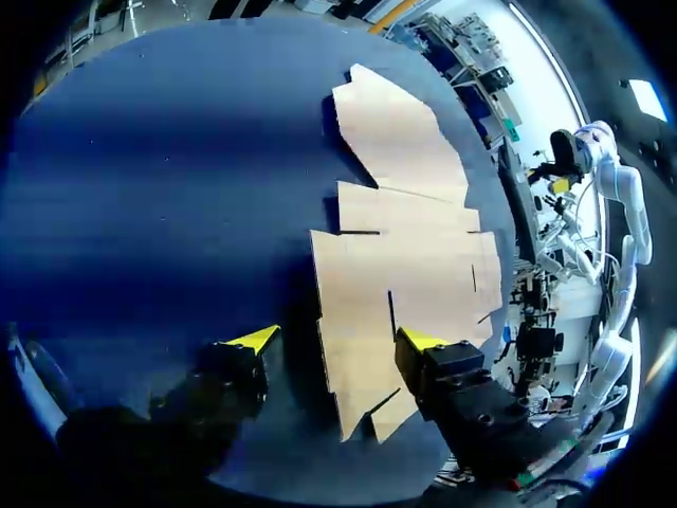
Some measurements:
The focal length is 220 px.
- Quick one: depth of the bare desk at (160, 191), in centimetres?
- Its depth is about 9.2 cm.
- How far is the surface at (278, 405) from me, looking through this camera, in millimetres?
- About 108 mm from the camera.
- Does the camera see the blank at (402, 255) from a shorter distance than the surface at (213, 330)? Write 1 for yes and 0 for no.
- 0
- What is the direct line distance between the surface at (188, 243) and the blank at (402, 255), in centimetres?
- Around 16.2 cm, point to point.
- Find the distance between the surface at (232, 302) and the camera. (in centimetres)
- Around 10.8 cm.
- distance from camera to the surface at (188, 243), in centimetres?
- I'd say 9.9 cm.
